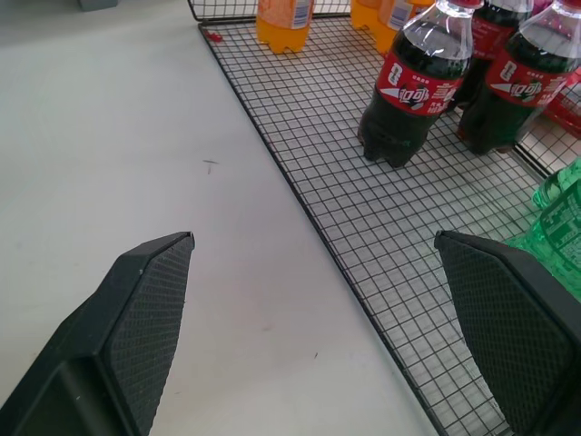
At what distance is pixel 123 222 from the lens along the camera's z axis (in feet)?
0.832

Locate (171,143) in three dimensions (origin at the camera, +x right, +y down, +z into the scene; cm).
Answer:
(-9.9, -6.5, 30.7)

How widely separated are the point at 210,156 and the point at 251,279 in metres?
0.119

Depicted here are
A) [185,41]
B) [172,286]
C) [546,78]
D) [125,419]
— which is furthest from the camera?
[185,41]

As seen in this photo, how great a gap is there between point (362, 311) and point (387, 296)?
0.075 feet

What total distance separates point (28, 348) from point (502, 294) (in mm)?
231

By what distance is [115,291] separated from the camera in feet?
0.220

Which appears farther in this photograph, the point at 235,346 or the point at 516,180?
the point at 516,180

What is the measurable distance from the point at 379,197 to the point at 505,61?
0.155 m

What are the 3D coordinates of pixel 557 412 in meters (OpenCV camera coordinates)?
(0.047, 0.034, 0.062)

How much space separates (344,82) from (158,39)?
0.704 feet

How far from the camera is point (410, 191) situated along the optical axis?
0.322 meters

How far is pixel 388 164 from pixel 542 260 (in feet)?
0.500

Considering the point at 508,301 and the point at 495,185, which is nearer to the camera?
the point at 508,301

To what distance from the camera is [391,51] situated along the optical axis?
27.3 centimetres

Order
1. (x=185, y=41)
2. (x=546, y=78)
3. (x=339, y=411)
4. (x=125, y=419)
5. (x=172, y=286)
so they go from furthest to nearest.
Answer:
1. (x=185, y=41)
2. (x=546, y=78)
3. (x=339, y=411)
4. (x=172, y=286)
5. (x=125, y=419)

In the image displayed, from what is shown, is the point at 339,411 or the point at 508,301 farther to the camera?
the point at 339,411

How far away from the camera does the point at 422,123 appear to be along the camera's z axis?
294 mm

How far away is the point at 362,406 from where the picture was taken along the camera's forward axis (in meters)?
0.210

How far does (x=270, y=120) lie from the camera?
1.138 ft

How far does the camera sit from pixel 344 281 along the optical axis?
0.257m

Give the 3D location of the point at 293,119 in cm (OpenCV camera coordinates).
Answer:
(0.7, -9.8, 35.4)

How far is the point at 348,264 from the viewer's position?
10.42 inches
